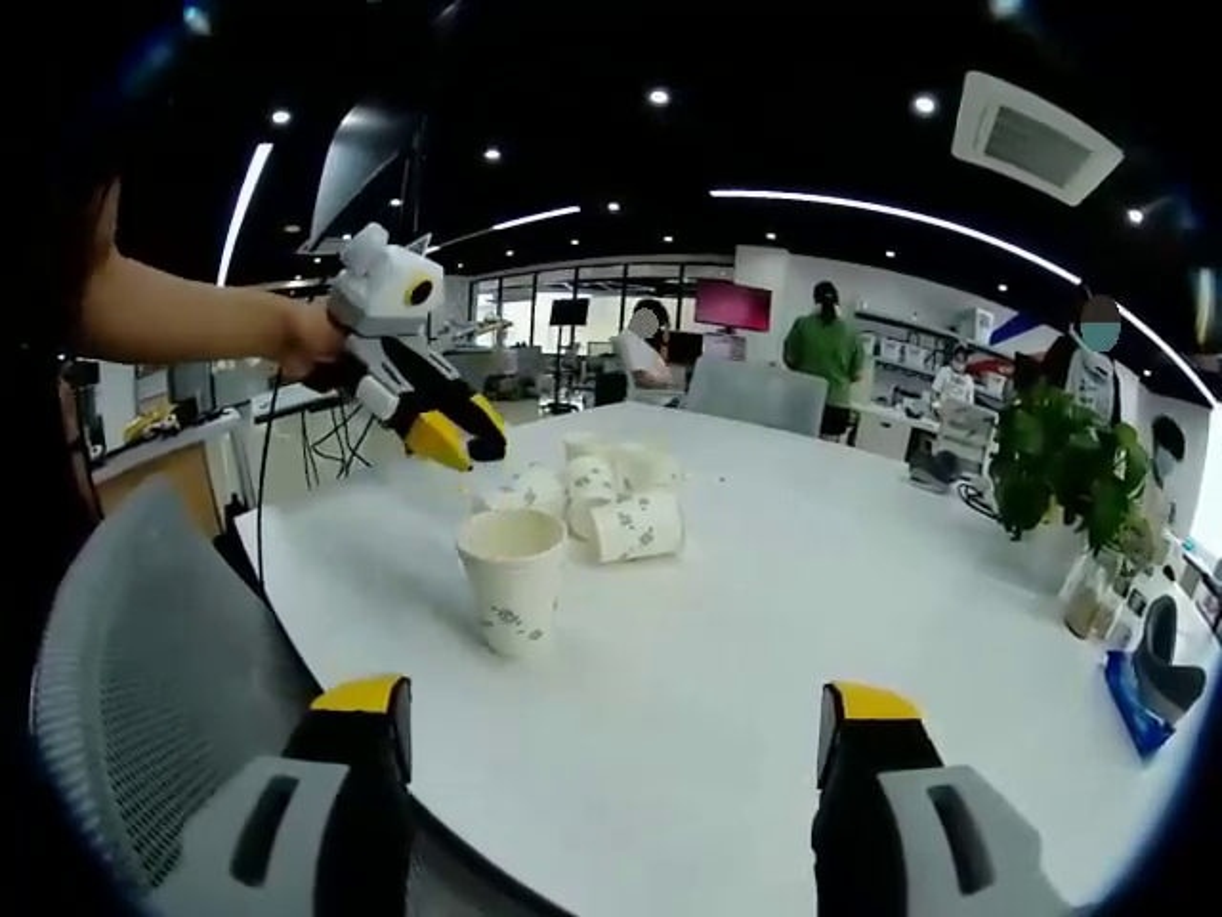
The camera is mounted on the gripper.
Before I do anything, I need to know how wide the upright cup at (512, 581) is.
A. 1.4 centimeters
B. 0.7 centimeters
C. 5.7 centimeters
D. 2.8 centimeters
C
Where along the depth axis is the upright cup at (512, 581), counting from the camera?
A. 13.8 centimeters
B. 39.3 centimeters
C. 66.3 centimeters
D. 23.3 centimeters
D
